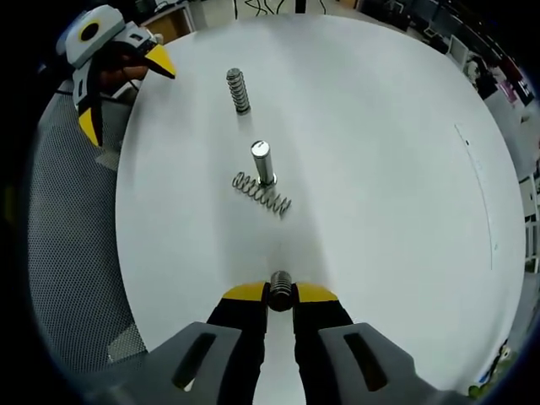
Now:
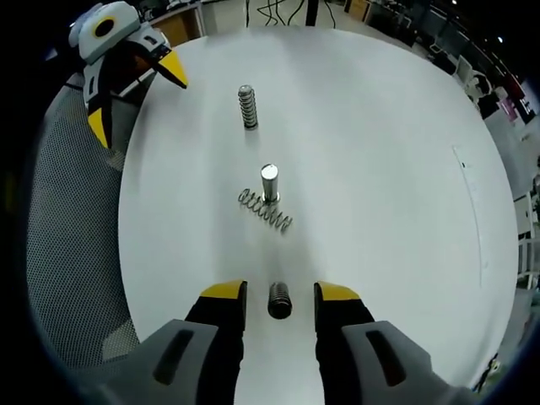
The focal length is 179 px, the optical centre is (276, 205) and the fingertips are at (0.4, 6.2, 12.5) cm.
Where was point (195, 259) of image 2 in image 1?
[194, 251]
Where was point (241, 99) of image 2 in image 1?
[230, 83]
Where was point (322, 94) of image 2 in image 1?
[315, 76]
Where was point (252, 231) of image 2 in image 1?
[249, 216]
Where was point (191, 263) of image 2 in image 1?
[192, 256]
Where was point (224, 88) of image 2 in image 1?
[215, 78]
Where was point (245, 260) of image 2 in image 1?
[246, 248]
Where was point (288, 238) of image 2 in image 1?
[288, 221]
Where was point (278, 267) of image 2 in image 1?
[279, 254]
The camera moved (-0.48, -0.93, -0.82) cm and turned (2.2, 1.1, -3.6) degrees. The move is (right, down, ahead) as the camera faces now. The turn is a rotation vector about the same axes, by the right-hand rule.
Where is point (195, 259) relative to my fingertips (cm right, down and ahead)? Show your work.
Match in image 1: (194, 251)
Lens distortion: too large to triangulate
Estimated depth ~ 15.5 cm
Right of the camera ~ -7.9 cm
Down from the camera ~ 5.2 cm
From the fingertips = (right, down, depth) - fingertips = (-7.9, 5.2, 15.5) - (0.4, 6.2, 12.5) = (-8.3, -1.0, 3.0) cm
Between the fingers? no
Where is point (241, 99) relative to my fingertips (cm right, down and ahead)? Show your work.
Match in image 1: (230, 83)
Lens distortion: too large to triangulate
Estimated depth ~ 14.9 cm
Right of the camera ~ -3.4 cm
Down from the camera ~ -10.2 cm
From the fingertips = (right, down, depth) - fingertips = (-3.4, -10.2, 14.9) - (0.4, 6.2, 12.5) = (-3.8, -16.4, 2.4) cm
Between the fingers? no
